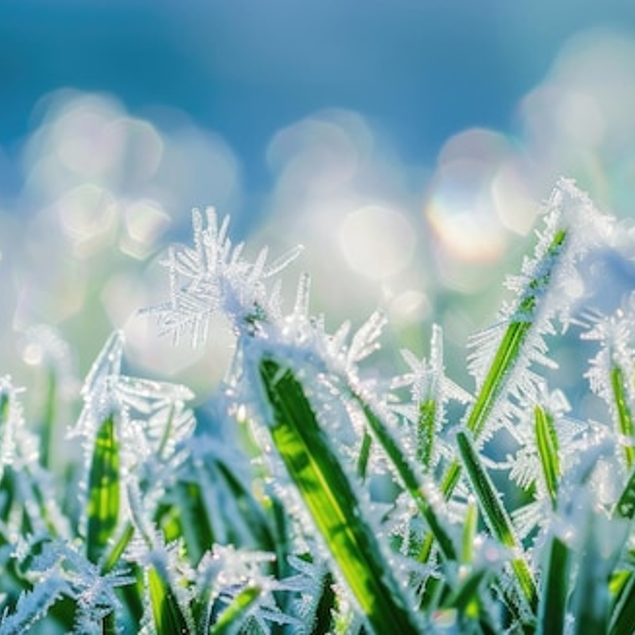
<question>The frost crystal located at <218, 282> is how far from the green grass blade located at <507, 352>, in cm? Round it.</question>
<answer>2</answer>
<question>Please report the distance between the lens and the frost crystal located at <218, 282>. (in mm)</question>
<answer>108</answer>
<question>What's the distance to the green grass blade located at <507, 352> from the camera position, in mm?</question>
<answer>121</answer>
